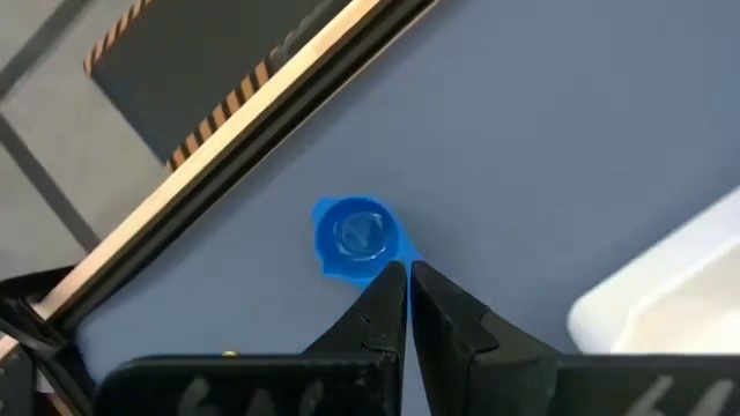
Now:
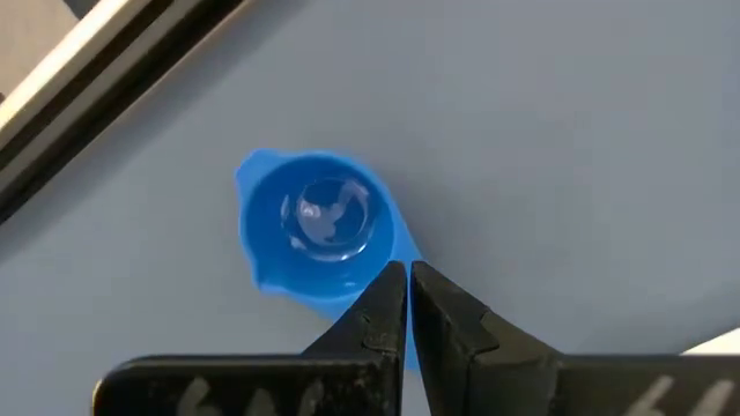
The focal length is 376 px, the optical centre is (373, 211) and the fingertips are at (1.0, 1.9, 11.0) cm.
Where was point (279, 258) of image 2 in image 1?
[335, 258]
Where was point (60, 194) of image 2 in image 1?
[203, 228]
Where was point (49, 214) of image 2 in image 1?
[195, 241]
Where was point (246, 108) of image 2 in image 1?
[316, 171]
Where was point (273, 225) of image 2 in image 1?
[331, 240]
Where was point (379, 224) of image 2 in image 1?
[391, 235]
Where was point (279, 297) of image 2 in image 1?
[335, 280]
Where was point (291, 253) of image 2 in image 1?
[341, 256]
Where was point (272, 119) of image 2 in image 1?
[331, 176]
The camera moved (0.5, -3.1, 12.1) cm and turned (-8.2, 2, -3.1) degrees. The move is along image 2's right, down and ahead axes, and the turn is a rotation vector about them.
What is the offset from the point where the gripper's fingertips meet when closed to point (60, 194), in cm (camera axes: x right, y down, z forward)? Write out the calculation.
Same point in image 1: (203, 228)
Lens distortion: small
Without the rotation = (203, 228) rotated by (8.2, -2, 3.1) degrees = (187, 164)
Disparity in x = 187 - 60 = 127 px
Pixels from centre = 187 - 373 = -186 px
Depth = (focal length * move right - pixels from centre * move ahead) / disparity = (376 * 0.5 - (-186) * 12.1) / 127 = (188 - (-2250.6)) / 127 = 2438.6 / 127 = 19.2 cm
Right of the camera: about -16.2 cm
Down from the camera: about -0.9 cm
Offset = (right, down, depth) - fingertips = (-16.2, -0.9, 19.2) - (1.0, 1.9, 11.0) = (-17.2, -2.8, 8.2) cm
Would closing now pinch that exact spot? no
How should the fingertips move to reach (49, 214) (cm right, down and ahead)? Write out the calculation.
Same point in image 1: (195, 241)
Lens distortion: small
Without the rotation = (195, 241) rotated by (8.2, -2, 3.1) degrees = (179, 177)
Disparity in x = 179 - 49 = 130 px
Pixels from centre = 179 - 373 = -194 px
Depth = (focal length * move right - pixels from centre * move ahead) / disparity = (376 * 0.5 - (-194) * 12.1) / 130 = (188 - (-2347.4)) / 130 = 2535.4 / 130 = 19.5 cm
Right of the camera: about -17.1 cm
Down from the camera: about 0.1 cm
Offset = (right, down, depth) - fingertips = (-17.1, 0.1, 19.5) - (1.0, 1.9, 11.0) = (-18.1, -1.8, 8.5) cm
Would closing now pinch that exact spot? no
